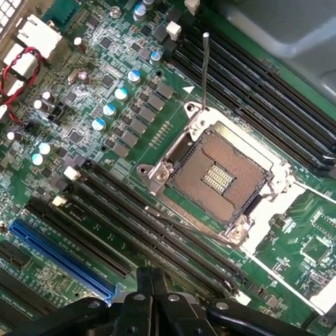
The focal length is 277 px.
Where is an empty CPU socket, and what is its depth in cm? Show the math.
Pixel: (219, 175)
Opposite edges: (187, 154), (250, 201)
Apparent span = sqrt((250 - 187)^2 + (201 - 154)^2) = 79 px
Real span: about 5.8 cm
Distance = focal length * real span / apparent span = 277 * 5.8 / 79 = 20.3 cm
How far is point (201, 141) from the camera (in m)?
0.196
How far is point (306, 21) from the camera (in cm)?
15.3
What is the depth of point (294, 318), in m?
0.210
